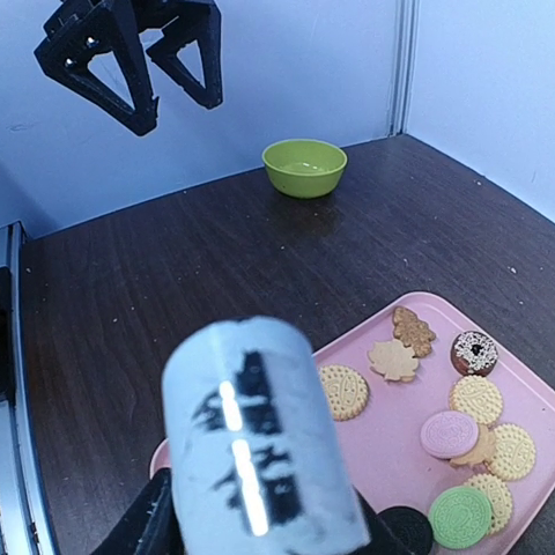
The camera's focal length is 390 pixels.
If you push the black cookie at (x=407, y=523) sideways from its left side, as seen from the camera, does it move toward the gripper or away from the gripper?
away from the gripper
If an ultrasonic sensor beside the lens pinged both, which echo would return first: the brown leaf-shaped cookie at (x=415, y=334) or the black cookie at (x=407, y=523)?
the black cookie
If the gripper traveled in a straight line from the camera to each object, which trip would be longer, the brown leaf-shaped cookie at (x=415, y=334) or the black cookie at (x=407, y=523)?
the brown leaf-shaped cookie
Does moving the brown leaf-shaped cookie at (x=415, y=334) to the image centre require increasing its x-coordinate?
no
